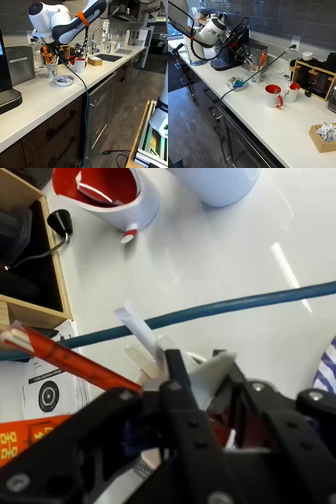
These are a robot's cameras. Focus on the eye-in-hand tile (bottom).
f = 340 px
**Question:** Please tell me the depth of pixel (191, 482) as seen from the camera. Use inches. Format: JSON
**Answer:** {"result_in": 2.9}

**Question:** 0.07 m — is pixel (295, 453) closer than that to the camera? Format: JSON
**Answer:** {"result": false}

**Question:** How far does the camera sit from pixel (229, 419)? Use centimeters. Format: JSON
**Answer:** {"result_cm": 14.4}

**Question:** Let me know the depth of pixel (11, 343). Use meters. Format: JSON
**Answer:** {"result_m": 0.196}

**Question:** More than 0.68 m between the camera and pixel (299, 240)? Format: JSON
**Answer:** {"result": false}

